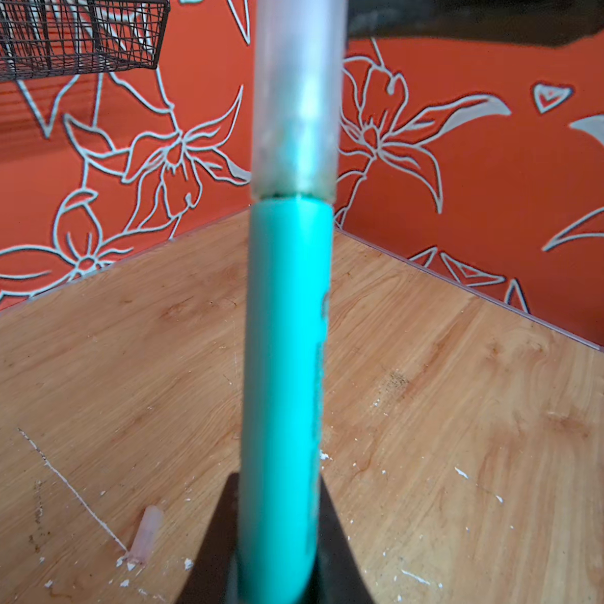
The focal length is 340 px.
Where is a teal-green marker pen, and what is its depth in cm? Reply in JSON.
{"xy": [301, 28], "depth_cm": 5.1}
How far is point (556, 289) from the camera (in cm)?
54.0
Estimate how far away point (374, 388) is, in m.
0.397
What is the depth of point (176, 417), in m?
0.358
